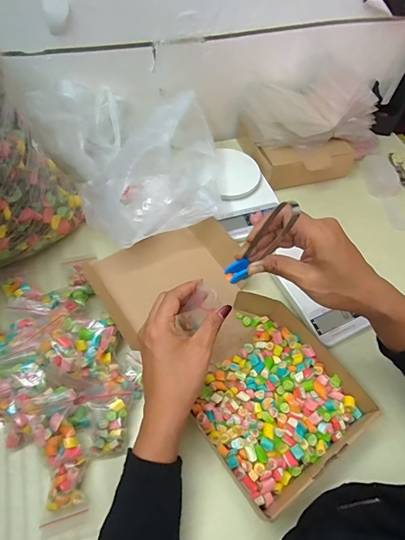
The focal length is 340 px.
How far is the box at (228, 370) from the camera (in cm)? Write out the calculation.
Edges: (148, 238), (323, 470)
True size ~ 37.0 cm
Apparent size = sqrt((323 - 148)**2 + (470 - 238)**2) = 291 px
Depth = focal length * true size / apparent size = 340 * 37.0 / 291 = 43.2 cm
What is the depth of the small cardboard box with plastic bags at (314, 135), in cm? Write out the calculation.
Edges: (236, 135), (375, 136)
True size ~ 24.0 cm
Apparent size = sqrt((375 - 236)**2 + (136 - 135)**2) = 139 px
Depth = focal length * true size / apparent size = 340 * 24.0 / 139 = 58.7 cm
